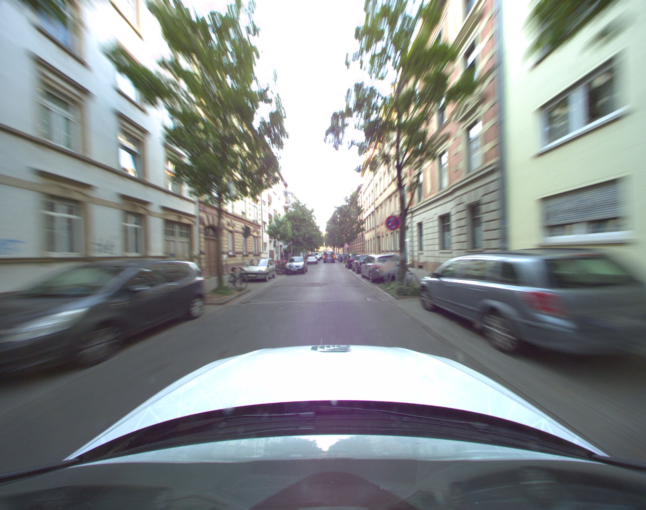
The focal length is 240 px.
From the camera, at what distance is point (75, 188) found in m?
7.93

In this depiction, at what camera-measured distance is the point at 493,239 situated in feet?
31.6

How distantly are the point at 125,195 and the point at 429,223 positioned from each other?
16.1m

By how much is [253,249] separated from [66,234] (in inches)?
734

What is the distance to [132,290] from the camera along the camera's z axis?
441 cm

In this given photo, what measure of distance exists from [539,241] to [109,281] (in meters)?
11.1

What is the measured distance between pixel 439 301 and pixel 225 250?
57.0 ft

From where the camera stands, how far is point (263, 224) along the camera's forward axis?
31409 mm

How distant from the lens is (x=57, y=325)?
340cm

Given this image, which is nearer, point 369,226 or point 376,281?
point 376,281

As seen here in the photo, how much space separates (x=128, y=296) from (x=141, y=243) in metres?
8.28

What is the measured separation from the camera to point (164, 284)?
5.29m

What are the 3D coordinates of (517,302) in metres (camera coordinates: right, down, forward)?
(2.58, 0.66, 3.28)

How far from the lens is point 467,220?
1137 centimetres

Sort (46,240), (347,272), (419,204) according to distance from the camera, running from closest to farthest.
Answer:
(46,240), (419,204), (347,272)

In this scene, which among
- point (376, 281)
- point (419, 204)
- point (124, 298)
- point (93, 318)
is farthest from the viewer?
point (419, 204)

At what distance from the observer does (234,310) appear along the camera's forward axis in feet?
23.9

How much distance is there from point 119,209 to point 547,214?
1522cm

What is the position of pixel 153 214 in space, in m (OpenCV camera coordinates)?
(-8.29, -1.84, 11.54)

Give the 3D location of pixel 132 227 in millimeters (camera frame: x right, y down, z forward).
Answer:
(-8526, -1104, 10548)

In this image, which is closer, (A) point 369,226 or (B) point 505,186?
(B) point 505,186

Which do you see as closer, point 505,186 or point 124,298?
point 124,298

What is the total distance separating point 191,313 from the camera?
622 centimetres
